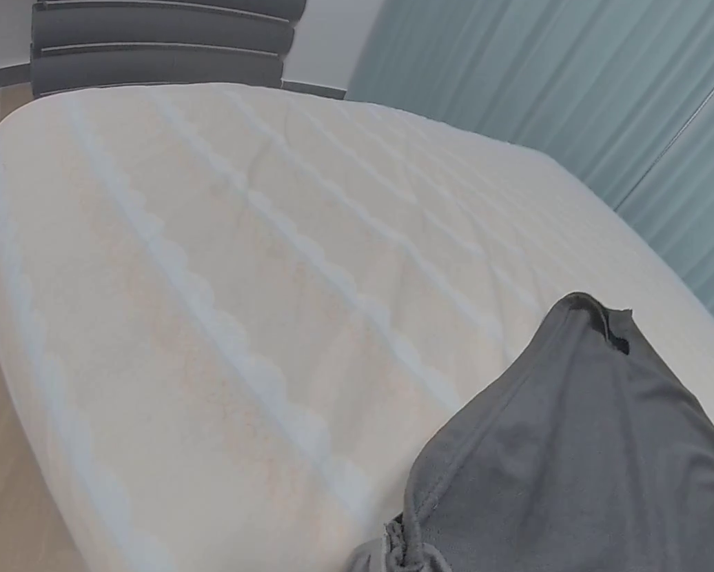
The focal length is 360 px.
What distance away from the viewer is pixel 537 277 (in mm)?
331

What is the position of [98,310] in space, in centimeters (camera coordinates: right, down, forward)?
(-11.9, 0.6, 14.8)

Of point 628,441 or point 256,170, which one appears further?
point 256,170

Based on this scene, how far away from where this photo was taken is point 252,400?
0.140 metres

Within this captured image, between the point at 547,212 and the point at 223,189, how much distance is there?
50.3 centimetres

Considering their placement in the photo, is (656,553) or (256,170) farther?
(256,170)

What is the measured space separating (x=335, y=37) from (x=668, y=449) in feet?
7.521

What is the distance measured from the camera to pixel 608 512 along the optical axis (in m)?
0.143

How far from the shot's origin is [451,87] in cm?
173.7

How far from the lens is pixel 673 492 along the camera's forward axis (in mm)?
173

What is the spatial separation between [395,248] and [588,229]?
0.550 meters

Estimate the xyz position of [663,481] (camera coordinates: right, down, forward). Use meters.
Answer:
(0.225, 0.132, 0.177)

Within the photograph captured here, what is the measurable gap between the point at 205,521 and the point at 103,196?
197 millimetres

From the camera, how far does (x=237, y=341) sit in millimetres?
158

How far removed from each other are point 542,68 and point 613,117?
388mm

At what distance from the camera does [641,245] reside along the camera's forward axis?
2.908ft

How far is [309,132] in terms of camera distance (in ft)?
1.215

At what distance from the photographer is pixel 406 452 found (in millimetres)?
145

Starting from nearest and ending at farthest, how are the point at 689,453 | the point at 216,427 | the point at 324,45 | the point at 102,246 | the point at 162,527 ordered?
the point at 162,527 < the point at 216,427 < the point at 102,246 < the point at 689,453 < the point at 324,45

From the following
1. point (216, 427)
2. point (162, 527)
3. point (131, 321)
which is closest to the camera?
point (162, 527)

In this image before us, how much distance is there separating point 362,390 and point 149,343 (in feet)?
0.321

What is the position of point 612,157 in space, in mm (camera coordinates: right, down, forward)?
(1043, -593, 1281)

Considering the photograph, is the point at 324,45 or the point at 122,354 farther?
the point at 324,45
